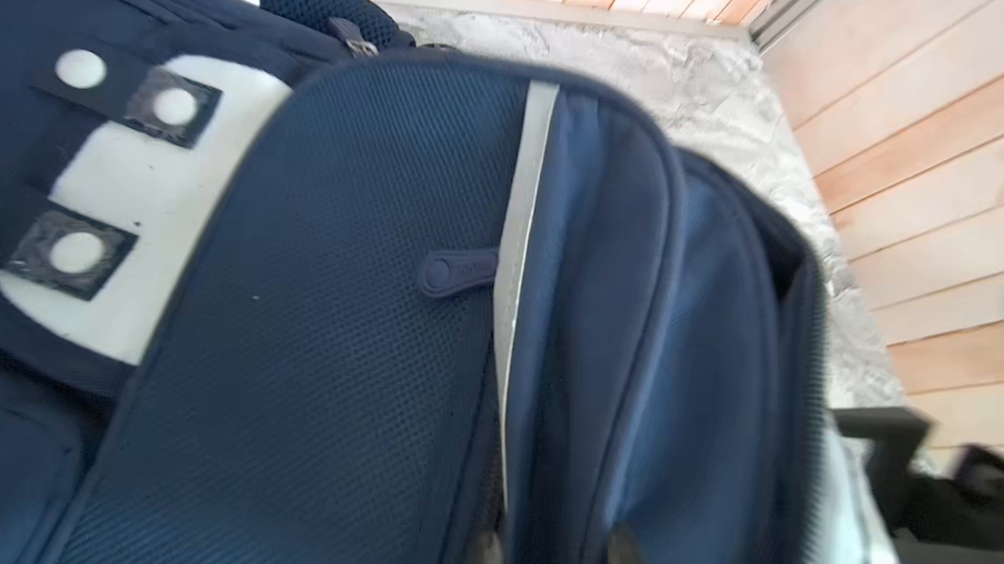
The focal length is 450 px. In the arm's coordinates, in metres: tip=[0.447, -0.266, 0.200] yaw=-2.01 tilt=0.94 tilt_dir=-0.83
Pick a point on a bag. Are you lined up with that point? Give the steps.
Bag: pixel (342, 308)
Spot straight below the gripper: (548, 550)
Error right in the picture ≈ -0.045 m
Error up in the picture ≈ 0.057 m
Picture right, in the arm's axes = (cos(yaw), sin(yaw)) = (cos(-2.01), sin(-2.01)) = (-0.425, -0.905)
Picture up, in the arm's axes = (-sin(yaw), cos(yaw)) = (0.905, -0.425)
Move = error right × picture right + error up × picture up = -0.045 × (-0.425, -0.905) + 0.057 × (0.905, -0.425) = (0.071, 0.016) m
New position = tip + move = (0.447, -0.266) + (0.071, 0.016) = (0.518, -0.250) m
Distance to move = √(0.071² + 0.016²) = 0.073 m
Lined up (within 0.02 m)? 0.073 ≥ 0.02, so no
